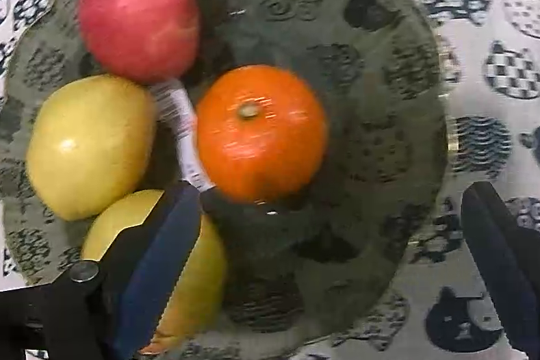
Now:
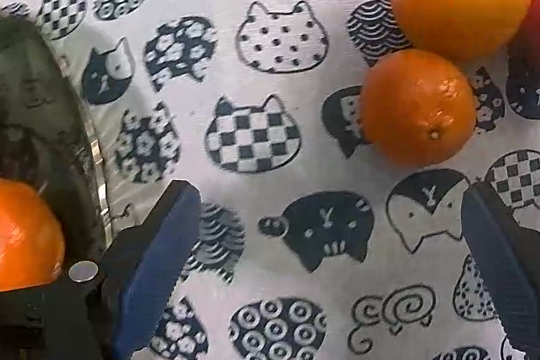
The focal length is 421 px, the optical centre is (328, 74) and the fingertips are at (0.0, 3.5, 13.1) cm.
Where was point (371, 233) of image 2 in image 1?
out of view
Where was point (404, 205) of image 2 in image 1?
out of view
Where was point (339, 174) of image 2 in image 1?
out of view
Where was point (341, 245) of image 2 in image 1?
out of view
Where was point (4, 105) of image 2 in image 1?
[234, 12]
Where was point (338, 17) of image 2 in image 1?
out of view
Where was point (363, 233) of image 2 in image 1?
out of view
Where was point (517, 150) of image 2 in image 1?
out of view
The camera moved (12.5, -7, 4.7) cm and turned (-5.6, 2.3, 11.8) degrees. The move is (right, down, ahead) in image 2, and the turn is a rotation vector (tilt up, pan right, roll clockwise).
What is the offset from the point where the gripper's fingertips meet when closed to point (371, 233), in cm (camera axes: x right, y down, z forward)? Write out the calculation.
Match in image 1: out of view, so can't triangulate
Depth by eye ≈ 17.4 cm
Right of the camera ≈ 1.9 cm
Down from the camera ≈ 6.9 cm
Offset = (right, down, depth) − fingertips = (1.9, 6.9, 17.4) − (0.0, 3.5, 13.1) = (1.9, 3.4, 4.3) cm
Between the fingers? no
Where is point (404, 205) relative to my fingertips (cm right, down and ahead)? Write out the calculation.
Match in image 1: out of view, so can't triangulate
Depth by eye ≈ 18.0 cm
Right of the camera ≈ 3.4 cm
Down from the camera ≈ 5.9 cm
Offset = (right, down, depth) − fingertips = (3.4, 5.9, 18.0) − (0.0, 3.5, 13.1) = (3.4, 2.4, 4.9) cm
Between the fingers? no
